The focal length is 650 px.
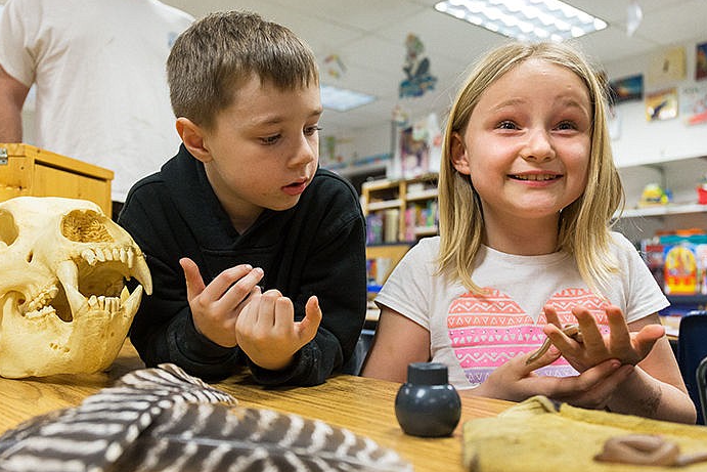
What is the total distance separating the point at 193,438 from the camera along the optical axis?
0.46 m

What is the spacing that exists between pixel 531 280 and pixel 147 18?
1326mm

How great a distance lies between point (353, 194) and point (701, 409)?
43.7 inches

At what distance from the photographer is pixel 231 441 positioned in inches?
17.8

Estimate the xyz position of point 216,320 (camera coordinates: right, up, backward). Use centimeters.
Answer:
(-17, -10, -79)

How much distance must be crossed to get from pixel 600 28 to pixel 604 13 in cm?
32

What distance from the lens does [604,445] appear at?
1.32 feet

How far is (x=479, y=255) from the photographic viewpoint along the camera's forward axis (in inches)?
49.4

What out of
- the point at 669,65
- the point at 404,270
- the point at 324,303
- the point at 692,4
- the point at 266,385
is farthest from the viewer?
the point at 669,65

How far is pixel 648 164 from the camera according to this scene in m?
5.29

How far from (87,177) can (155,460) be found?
1.07 m

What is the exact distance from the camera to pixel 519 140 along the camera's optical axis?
3.72 feet

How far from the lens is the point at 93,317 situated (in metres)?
0.82

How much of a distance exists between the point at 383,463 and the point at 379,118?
7.51m

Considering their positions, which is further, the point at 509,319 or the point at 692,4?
the point at 692,4

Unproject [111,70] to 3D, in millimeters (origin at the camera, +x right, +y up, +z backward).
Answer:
(-661, 452, -1779)

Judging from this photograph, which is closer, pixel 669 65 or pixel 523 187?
pixel 523 187

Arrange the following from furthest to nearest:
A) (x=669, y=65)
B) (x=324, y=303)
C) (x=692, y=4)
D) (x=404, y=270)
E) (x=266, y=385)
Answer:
(x=669, y=65) → (x=692, y=4) → (x=404, y=270) → (x=324, y=303) → (x=266, y=385)

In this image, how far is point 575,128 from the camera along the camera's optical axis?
1.14 meters

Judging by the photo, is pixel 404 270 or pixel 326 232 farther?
pixel 404 270

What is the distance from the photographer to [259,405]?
27.9 inches

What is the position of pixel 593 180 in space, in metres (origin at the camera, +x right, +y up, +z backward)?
(0.43, 0.10, -1.15)

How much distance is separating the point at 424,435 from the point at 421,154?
7.07 m
